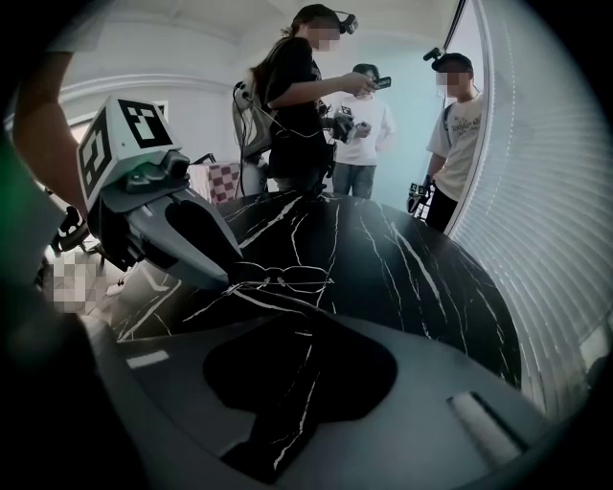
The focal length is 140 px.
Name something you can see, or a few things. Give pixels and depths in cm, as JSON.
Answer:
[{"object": "black marble table", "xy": [432, 278], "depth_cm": 20.7}]

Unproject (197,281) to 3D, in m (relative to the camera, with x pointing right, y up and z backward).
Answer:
(-0.088, -0.032, -0.098)

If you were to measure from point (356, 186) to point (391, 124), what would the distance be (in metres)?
0.635

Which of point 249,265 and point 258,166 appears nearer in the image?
point 249,265

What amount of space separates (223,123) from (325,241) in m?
2.871

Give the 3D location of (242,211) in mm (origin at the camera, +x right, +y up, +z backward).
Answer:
(-179, 88, -381)

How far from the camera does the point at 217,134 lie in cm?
185.9

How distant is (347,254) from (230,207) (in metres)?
0.362

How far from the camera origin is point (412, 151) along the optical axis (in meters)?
1.077

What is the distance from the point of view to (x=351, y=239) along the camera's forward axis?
0.967 ft

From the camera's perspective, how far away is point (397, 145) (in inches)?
43.70

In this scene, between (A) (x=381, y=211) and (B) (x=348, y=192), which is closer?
(A) (x=381, y=211)

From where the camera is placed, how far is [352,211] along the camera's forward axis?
431 mm

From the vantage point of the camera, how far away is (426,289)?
7.39 inches

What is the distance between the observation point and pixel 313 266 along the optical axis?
0.725 ft

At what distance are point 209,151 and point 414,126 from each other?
288.6 centimetres

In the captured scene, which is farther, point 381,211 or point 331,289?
point 381,211

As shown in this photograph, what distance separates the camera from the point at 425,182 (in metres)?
0.715
